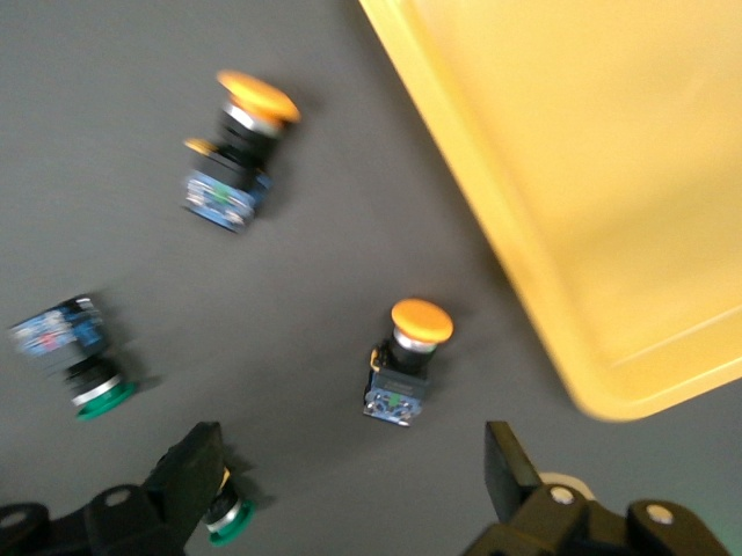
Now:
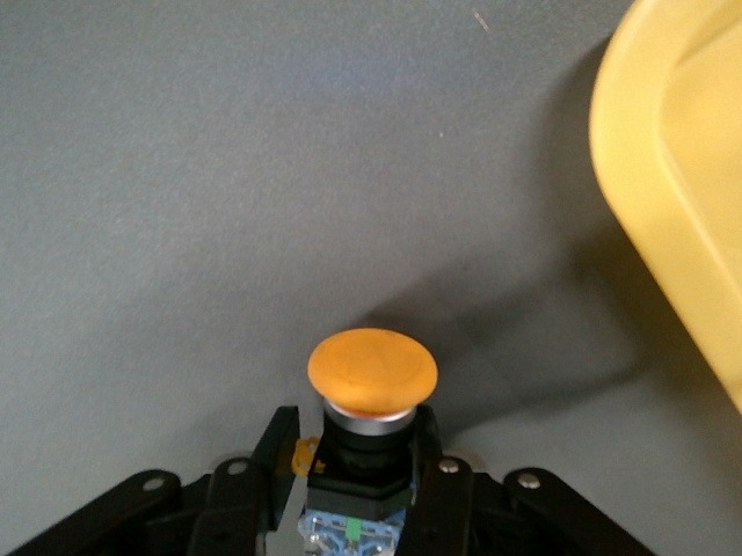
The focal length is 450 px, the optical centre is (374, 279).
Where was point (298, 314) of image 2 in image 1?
[195, 77]
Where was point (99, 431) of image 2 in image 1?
[54, 163]
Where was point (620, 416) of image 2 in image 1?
[391, 163]
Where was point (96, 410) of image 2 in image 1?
[54, 145]
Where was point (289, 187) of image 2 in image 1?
out of view
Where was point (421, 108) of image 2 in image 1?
out of view
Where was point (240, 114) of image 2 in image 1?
out of view
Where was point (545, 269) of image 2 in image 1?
[343, 55]
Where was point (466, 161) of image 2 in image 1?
out of view
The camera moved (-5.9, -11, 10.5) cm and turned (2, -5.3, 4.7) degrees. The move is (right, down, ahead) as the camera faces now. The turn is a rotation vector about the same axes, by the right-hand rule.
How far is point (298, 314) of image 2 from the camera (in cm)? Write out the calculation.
In image 1: (195, 77)
Lens distortion: small
With the camera's turn undone = (195, 77) rotated by (-2, 5.3, -4.7) degrees = (229, 115)
Parallax in y = 115 - 314 = -199 px
Pixels from centre = 115 - 279 = -164 px
Depth = (focal length · move down - pixels from centre · move ahead) / parallax = (450 · (-11) - (-164) · 10.5) / (-199) = (-4950 - (-1722)) / (-199) = -3228 / (-199) = 16.2 cm
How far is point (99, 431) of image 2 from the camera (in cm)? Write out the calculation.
In image 1: (54, 163)
Lens distortion: small
With the camera's turn undone = (54, 163) rotated by (-2, 5.3, -4.7) degrees = (108, 209)
Parallax in y = 209 - 431 = -222 px
Pixels from centre = 209 - 279 = -70 px
Depth = (focal length · move down - pixels from centre · move ahead) / parallax = (450 · (-11) - (-70) · 10.5) / (-222) = (-4950 - (-735)) / (-222) = -4215 / (-222) = 19.0 cm
